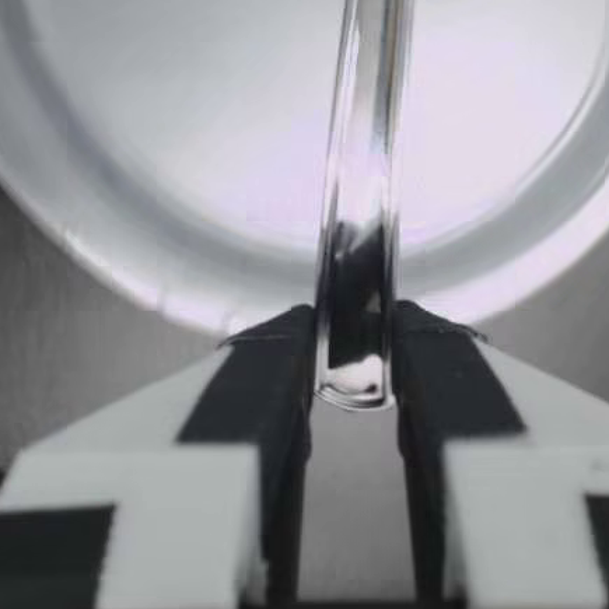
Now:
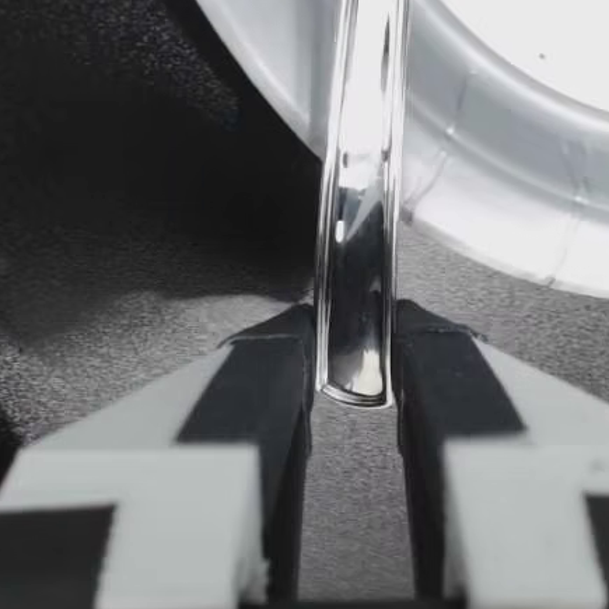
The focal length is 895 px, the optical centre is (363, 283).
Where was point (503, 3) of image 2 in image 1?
[243, 208]
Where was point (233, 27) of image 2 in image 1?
[93, 262]
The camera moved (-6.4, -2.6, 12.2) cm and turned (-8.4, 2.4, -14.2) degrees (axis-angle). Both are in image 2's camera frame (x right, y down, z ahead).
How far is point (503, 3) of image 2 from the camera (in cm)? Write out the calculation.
Same point in image 1: (243, 208)
Lens distortion: small
With the camera's turn undone = (243, 208) rotated by (8.4, -2.4, 14.2) degrees = (241, 41)
Disparity in x = 241 - 503 = -262 px
Pixels from centre = 241 - 363 = -122 px
Depth = (focal length × move right - pixels from centre × move ahead) / disparity = (895 × (-6.4) - (-122) × 12.2) / (-262) = (-5728 - (-1488.4)) / (-262) = -4239.6 / (-262) = 16.2 cm
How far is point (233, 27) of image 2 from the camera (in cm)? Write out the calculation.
Same point in image 1: (93, 262)
Lens distortion: small
With the camera's turn undone = (93, 262) rotated by (8.4, -2.4, 14.2) degrees = (76, 56)
Disparity in x = 76 - 233 = -157 px
Pixels from centre = 76 - 363 = -287 px
Depth = (focal length × move right - pixels from centre × move ahead) / disparity = (895 × (-6.4) - (-287) × 12.2) / (-157) = (-5728 - (-3501.4)) / (-157) = -2226.6 / (-157) = 14.2 cm
